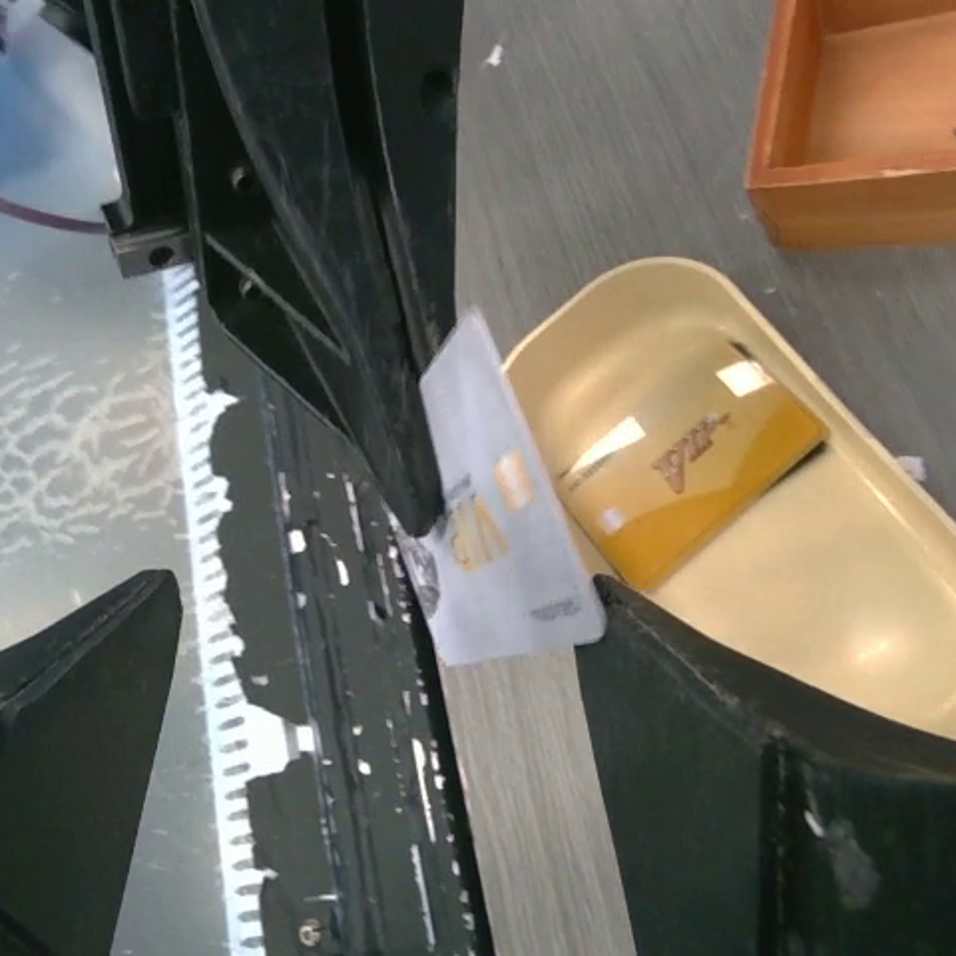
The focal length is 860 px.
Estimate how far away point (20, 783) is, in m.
0.09
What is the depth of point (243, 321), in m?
0.20
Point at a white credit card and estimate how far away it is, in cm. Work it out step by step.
Position in the image: (500, 578)
Edges: (422, 377), (528, 652)
Size in pixels = √((528 - 422)² + (652 - 377)²) = 295 px
Real size ≈ 5.4 cm
Distance = focal length × real size / size in pixels = 860 × 5.4 / 295 = 15.7 cm
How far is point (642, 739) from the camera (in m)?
0.11
